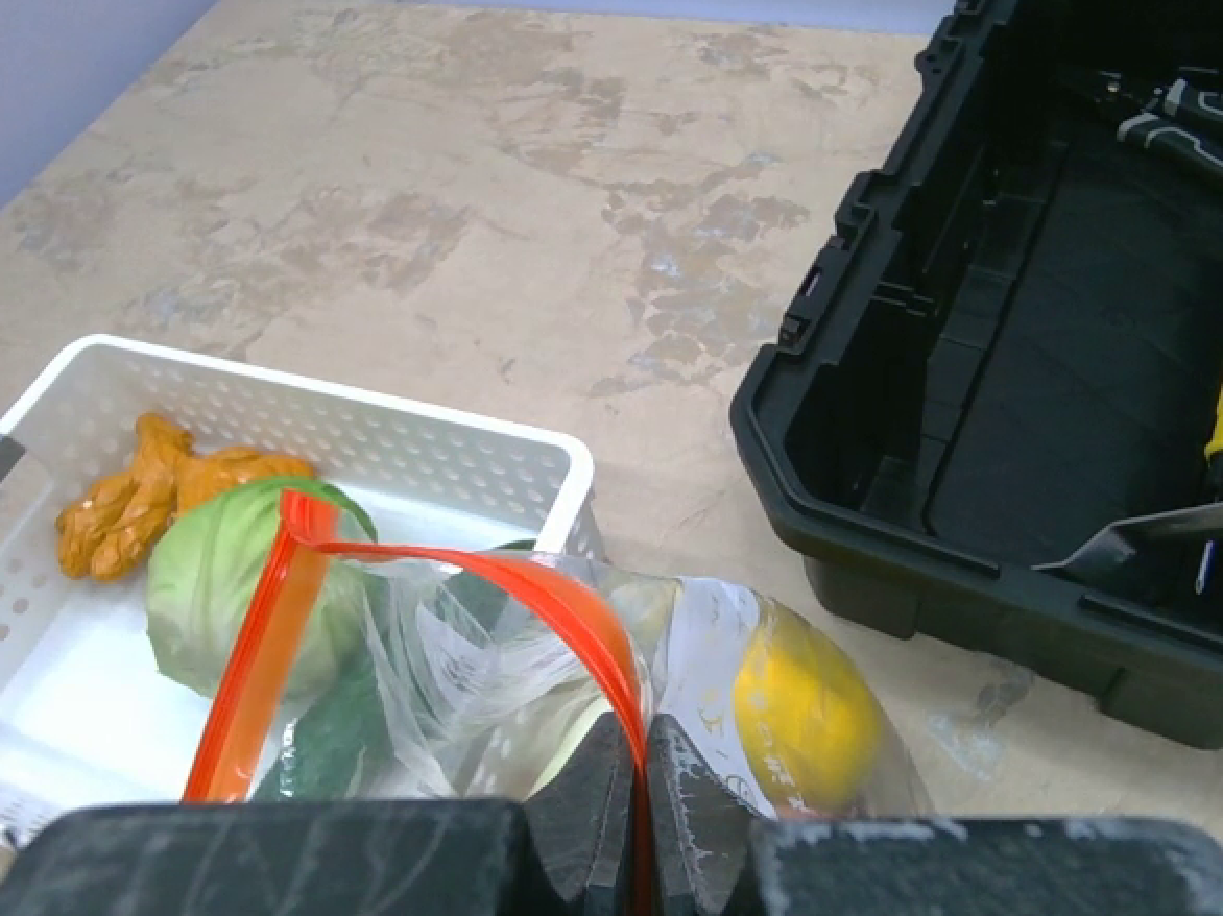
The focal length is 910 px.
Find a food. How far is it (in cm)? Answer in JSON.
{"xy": [113, 524], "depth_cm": 45.3}
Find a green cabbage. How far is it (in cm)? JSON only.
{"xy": [211, 551], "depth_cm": 35.3}
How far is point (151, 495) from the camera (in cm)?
45.6
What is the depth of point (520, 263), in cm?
54.8
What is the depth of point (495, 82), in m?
0.658
